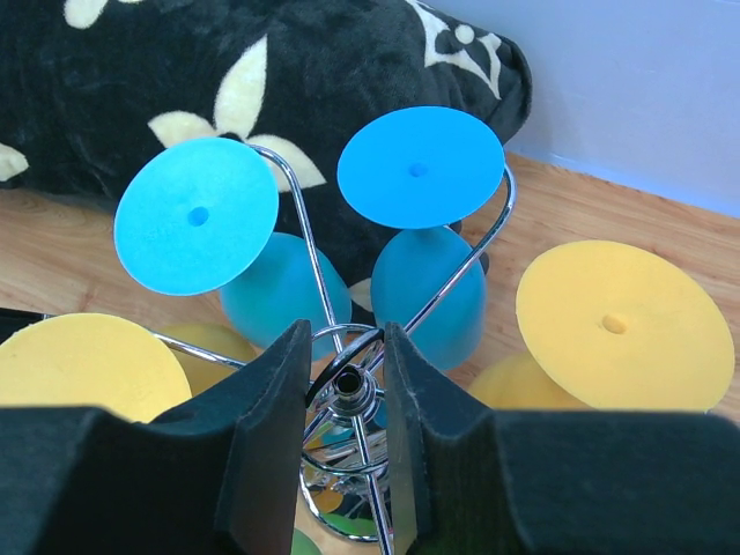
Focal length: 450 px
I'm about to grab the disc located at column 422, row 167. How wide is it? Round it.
~7 centimetres.

